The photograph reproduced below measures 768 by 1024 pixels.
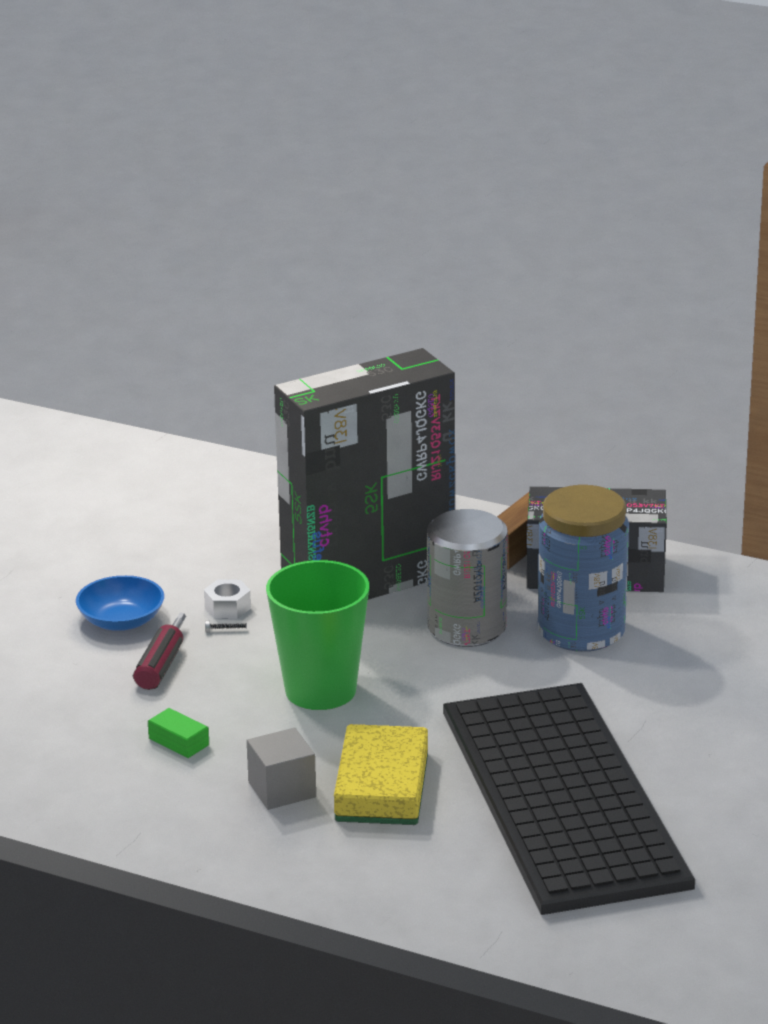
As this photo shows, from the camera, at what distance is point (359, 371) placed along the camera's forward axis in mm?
2560

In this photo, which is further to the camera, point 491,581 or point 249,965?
point 491,581

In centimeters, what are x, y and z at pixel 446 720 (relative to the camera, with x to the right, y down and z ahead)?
(5.5, 18.5, 244.0)

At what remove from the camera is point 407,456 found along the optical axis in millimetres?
2573

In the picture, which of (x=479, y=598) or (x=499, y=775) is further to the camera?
(x=479, y=598)

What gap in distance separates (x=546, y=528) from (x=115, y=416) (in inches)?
102.83

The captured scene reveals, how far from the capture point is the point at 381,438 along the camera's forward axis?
2549mm

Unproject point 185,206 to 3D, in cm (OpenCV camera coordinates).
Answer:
(-42.4, -65.3, 587.0)

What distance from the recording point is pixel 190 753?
7.862 ft

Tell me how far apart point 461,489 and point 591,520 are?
2.292m

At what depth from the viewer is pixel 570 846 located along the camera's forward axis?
2250 millimetres

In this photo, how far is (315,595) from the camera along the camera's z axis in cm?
248.5

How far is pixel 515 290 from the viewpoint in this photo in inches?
215.59

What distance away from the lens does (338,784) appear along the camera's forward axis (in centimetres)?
231.2

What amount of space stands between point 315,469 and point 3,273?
3168 millimetres

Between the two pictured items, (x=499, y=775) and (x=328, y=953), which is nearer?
(x=328, y=953)

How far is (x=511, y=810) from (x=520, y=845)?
4.6cm
